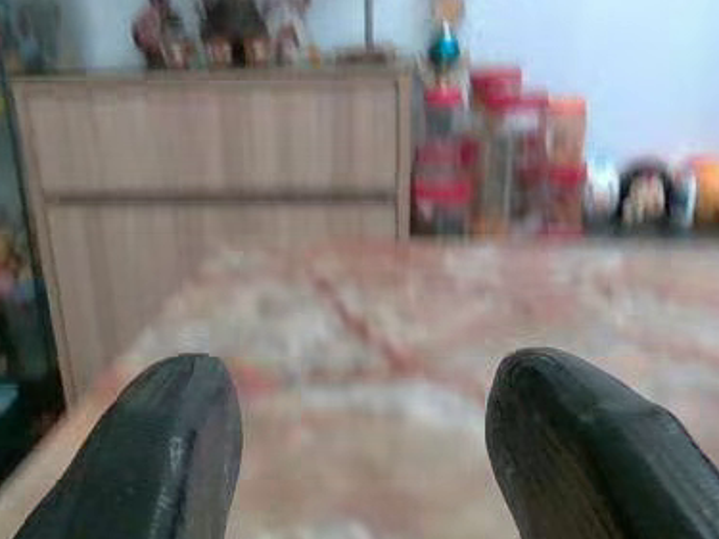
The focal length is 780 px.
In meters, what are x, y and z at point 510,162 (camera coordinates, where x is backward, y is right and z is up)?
(-1.450, 0.274, 0.193)

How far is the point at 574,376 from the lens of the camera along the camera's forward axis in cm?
8.7

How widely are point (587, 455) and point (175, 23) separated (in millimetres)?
1249

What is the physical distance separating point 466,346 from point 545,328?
0.238 ft

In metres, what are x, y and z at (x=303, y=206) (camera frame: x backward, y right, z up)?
(-1.156, -0.084, 0.092)

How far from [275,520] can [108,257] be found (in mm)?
951

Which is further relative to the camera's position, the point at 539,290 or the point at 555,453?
the point at 539,290

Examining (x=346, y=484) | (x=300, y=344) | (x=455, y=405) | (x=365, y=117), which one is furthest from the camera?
(x=365, y=117)

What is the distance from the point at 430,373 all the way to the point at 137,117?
0.779 meters

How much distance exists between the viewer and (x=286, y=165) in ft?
3.731

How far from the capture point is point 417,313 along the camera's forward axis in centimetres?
62.1

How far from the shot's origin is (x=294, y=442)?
1.368 feet

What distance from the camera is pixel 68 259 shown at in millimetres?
1223

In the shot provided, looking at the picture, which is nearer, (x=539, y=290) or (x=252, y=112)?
(x=539, y=290)

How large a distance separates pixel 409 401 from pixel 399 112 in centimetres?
69.6

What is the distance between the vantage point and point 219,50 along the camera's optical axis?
1138 mm

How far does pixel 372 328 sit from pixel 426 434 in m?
0.166

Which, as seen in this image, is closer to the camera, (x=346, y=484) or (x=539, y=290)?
(x=346, y=484)

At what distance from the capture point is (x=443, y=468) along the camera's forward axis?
1.291ft

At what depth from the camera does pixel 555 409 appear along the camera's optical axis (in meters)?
0.084

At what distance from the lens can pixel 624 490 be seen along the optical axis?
0.225 ft

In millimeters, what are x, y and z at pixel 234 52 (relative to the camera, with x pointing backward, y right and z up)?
(-1143, -184, 315)

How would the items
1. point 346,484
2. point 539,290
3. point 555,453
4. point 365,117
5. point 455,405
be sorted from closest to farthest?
point 555,453 < point 346,484 < point 455,405 < point 539,290 < point 365,117
